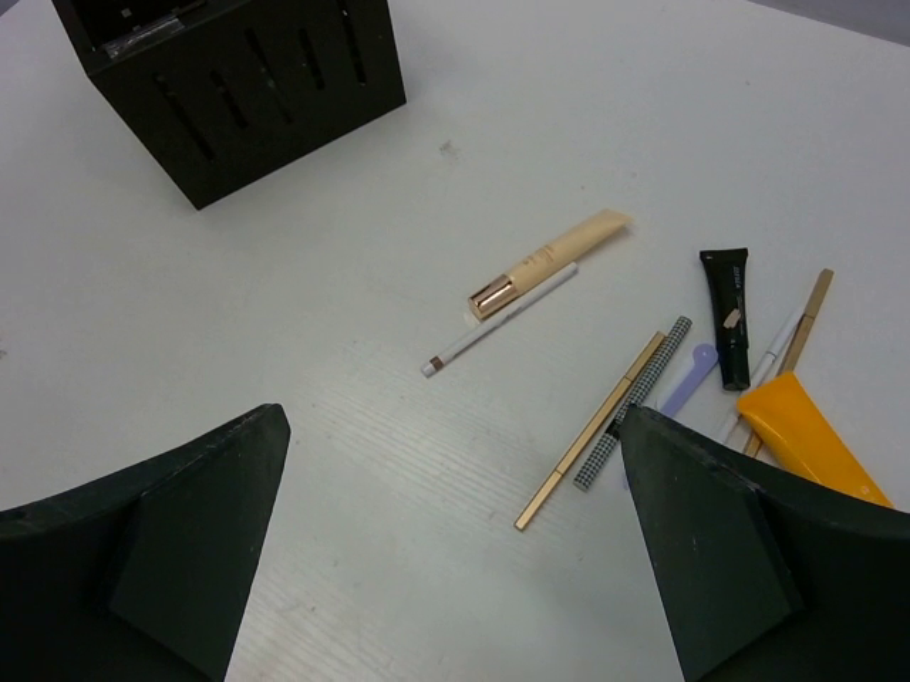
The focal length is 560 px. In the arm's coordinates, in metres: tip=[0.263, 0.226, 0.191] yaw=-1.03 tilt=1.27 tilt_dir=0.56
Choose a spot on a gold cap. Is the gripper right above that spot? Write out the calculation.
Gold cap: pixel (552, 262)
Spot straight below the gripper: (478, 508)
Error right in the picture ≈ 0.053 m
Error up in the picture ≈ 0.154 m
Picture right, in the arm's axes = (cos(yaw), sin(yaw)) = (cos(-1.03), sin(-1.03)) = (0.515, -0.857)
Picture up, in the arm's axes = (-sin(yaw), cos(yaw)) = (0.857, 0.515)
Move = error right * picture right + error up * picture up = 0.053 * (0.515, -0.857) + 0.154 * (0.857, 0.515) = (0.159, 0.034) m
Target = tip + move = (0.263, 0.226) + (0.159, 0.034) = (0.422, 0.260) m
Distance to move = sqrt(0.159^2 + 0.034^2) = 0.163 m
Lined up (within 0.02 m)? 0.163 >= 0.02, so no
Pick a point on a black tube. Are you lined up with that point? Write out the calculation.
Black tube: pixel (727, 316)
Spot straight below the gripper: (478, 508)
Error right in the picture ≈ 0.157 m
Error up in the picture ≈ 0.111 m
Picture right, in the arm's axes = (cos(yaw), sin(yaw)) = (cos(-1.03), sin(-1.03)) = (0.515, -0.857)
Picture up, in the arm's axes = (-sin(yaw), cos(yaw)) = (0.857, 0.515)
Move = error right * picture right + error up * picture up = 0.157 * (0.515, -0.857) + 0.111 * (0.857, 0.515) = (0.176, -0.077) m
Target = tip + move = (0.263, 0.226) + (0.176, -0.077) = (0.439, 0.149) m
Distance to move = sqrt(0.176^2 + (-0.077)^2) = 0.192 m
Lined up (within 0.02 m)? 0.192 >= 0.02, so no
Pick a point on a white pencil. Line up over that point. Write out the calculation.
White pencil: pixel (499, 320)
Spot straight below the gripper: (478, 508)
Error right in the picture ≈ 0.017 m
Error up in the picture ≈ 0.118 m
Picture right, in the arm's axes = (cos(yaw), sin(yaw)) = (cos(-1.03), sin(-1.03)) = (0.515, -0.857)
Picture up, in the arm's axes = (-sin(yaw), cos(yaw)) = (0.857, 0.515)
Move = error right * picture right + error up * picture up = 0.017 * (0.515, -0.857) + 0.118 * (0.857, 0.515) = (0.110, 0.046) m
Target = tip + move = (0.263, 0.226) + (0.110, 0.046) = (0.373, 0.272) m
Distance to move = sqrt(0.110^2 + 0.046^2) = 0.119 m
Lined up before the move (within 0.02 m)? 0.119 >= 0.02, so no
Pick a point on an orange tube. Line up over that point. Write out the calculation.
Orange tube: pixel (812, 442)
Spot straight below the gripper: (478, 508)
Error right in the picture ≈ 0.187 m
Error up in the picture ≈ 0.030 m
Picture right, in the arm's axes = (cos(yaw), sin(yaw)) = (cos(-1.03), sin(-1.03)) = (0.515, -0.857)
Picture up, in the arm's axes = (-sin(yaw), cos(yaw)) = (0.857, 0.515)
Move = error right * picture right + error up * picture up = 0.187 * (0.515, -0.857) + 0.030 * (0.857, 0.515) = (0.122, -0.145) m
Target = tip + move = (0.263, 0.226) + (0.122, -0.145) = (0.385, 0.081) m
Distance to move = sqrt(0.122^2 + (-0.145)^2) = 0.189 m
Lined up before the move (within 0.02 m)? 0.189 >= 0.02, so no
